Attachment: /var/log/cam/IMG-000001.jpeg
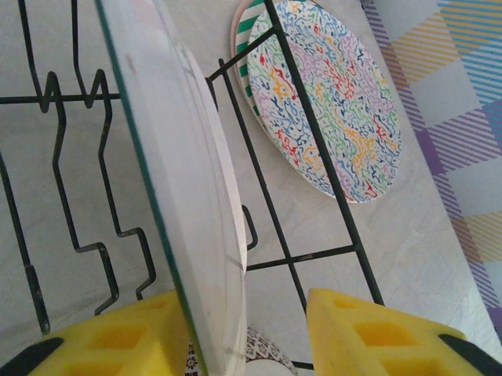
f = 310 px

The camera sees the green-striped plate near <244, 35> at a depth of 0.319 meters.
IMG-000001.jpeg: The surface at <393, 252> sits 0.390 meters from the camera.
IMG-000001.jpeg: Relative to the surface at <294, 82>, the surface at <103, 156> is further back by 0.037 meters.
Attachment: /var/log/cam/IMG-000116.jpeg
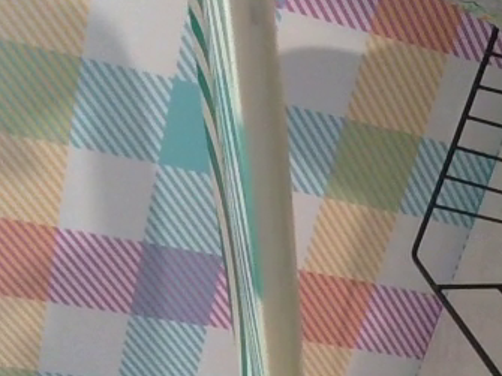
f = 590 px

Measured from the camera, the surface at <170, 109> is 0.591 meters away.
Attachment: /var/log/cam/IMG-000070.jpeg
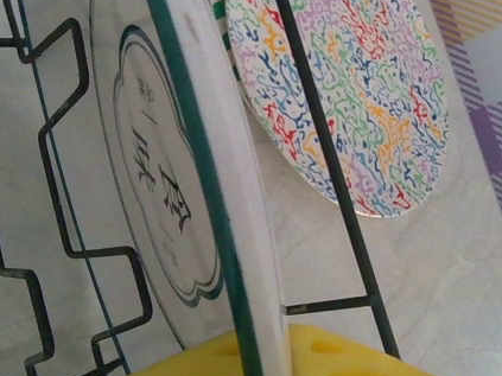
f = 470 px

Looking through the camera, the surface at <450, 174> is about 0.460 meters away.
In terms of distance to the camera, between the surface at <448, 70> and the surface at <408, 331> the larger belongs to the surface at <448, 70>.
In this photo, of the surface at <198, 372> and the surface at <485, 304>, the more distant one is the surface at <485, 304>.
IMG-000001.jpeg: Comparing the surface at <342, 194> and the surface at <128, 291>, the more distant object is the surface at <128, 291>.
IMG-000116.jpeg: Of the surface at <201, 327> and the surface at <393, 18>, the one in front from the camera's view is the surface at <393, 18>.
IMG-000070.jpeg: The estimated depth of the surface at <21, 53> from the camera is 0.215 meters.
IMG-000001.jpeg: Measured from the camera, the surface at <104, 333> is 0.069 meters away.
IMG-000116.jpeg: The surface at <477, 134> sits 0.618 meters from the camera.
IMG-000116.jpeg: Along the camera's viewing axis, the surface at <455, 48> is 0.589 meters out.
